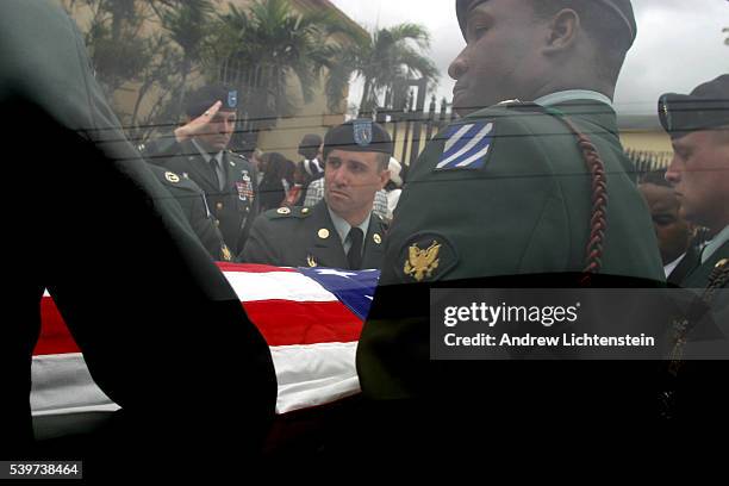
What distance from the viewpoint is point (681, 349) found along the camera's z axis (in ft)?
3.20

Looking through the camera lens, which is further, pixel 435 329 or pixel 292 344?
pixel 292 344

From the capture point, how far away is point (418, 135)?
1001 mm

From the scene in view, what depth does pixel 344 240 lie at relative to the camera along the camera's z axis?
3.78 feet

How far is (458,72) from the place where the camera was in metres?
0.98

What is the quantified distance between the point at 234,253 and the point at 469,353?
0.41 metres

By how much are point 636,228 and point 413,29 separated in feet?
1.36

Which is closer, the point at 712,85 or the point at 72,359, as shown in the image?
the point at 712,85

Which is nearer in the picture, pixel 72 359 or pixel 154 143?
pixel 154 143

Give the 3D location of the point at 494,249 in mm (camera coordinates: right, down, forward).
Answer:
(173, 9, 927)

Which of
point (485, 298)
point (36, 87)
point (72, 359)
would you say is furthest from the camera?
point (72, 359)

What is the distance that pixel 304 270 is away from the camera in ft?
4.17

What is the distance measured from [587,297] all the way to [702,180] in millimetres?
220

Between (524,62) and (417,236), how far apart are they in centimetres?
28

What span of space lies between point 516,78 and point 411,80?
145mm

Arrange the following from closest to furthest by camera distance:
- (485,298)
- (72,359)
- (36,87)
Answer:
(36,87) < (485,298) < (72,359)

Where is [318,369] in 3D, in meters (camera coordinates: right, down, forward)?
(-0.08, 0.23, 1.29)

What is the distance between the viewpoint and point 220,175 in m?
1.02

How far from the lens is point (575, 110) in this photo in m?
0.98

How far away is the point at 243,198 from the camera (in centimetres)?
104

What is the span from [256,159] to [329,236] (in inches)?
8.7

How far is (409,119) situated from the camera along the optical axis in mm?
1005

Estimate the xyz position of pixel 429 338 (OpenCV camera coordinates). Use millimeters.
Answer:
(89, 132, 962)
